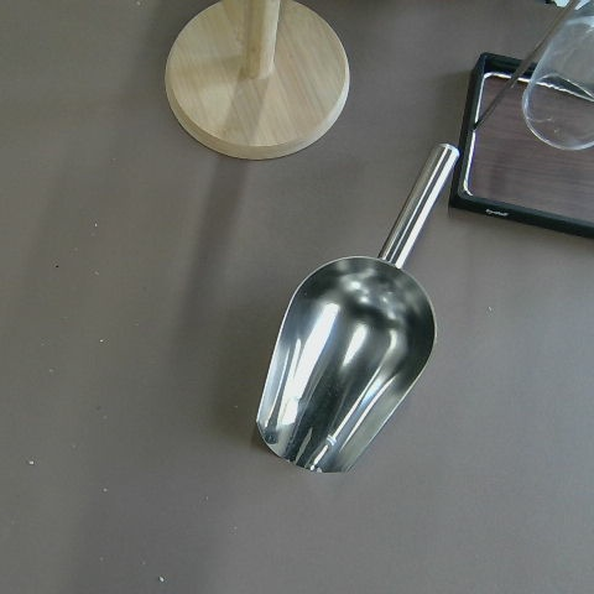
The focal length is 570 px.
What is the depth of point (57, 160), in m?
0.459
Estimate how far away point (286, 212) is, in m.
0.444
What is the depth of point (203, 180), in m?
0.453
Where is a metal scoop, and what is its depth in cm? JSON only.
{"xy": [347, 359], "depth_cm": 38.6}
